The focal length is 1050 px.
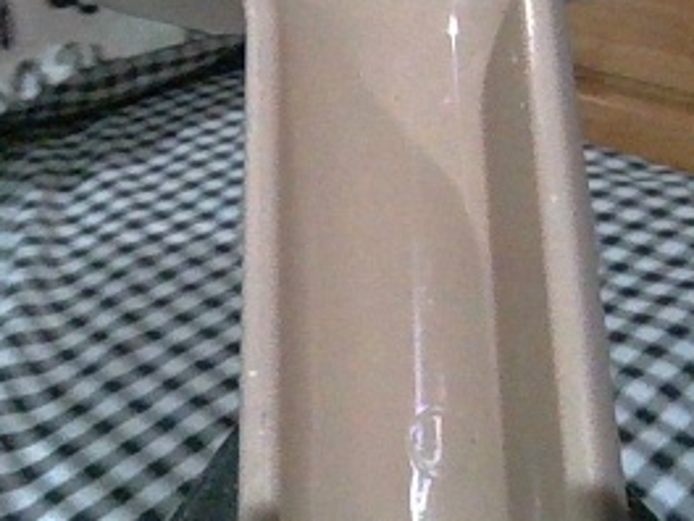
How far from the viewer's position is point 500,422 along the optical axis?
9.1 centimetres

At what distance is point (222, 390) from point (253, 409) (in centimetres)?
45.0

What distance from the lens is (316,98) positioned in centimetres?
10.5

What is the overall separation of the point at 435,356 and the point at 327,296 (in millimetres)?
11

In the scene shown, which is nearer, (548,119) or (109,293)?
(548,119)

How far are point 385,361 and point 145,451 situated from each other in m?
0.406

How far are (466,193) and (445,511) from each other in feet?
0.106

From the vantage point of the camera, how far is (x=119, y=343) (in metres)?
0.562

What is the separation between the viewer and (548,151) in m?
0.086

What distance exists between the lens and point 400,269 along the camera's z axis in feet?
0.337

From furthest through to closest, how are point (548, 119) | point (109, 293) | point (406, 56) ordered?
point (109, 293)
point (406, 56)
point (548, 119)

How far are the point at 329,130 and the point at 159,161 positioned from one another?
26.69 inches

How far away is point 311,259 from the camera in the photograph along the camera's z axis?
0.095 meters

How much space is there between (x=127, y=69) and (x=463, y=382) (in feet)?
2.489

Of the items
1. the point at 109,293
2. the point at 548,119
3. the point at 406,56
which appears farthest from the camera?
the point at 109,293

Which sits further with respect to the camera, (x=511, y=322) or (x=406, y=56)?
(x=406, y=56)

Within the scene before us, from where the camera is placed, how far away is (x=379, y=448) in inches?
3.59

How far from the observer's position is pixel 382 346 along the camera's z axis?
0.098 m

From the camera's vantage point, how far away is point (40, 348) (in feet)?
1.833

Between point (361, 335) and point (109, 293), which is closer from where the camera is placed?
point (361, 335)

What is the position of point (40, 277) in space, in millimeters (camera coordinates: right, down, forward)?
(-184, 10, 626)

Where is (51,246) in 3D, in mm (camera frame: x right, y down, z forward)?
(-189, -9, 664)

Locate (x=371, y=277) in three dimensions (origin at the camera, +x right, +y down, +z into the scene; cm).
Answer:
(0.2, 0.2, 10.1)
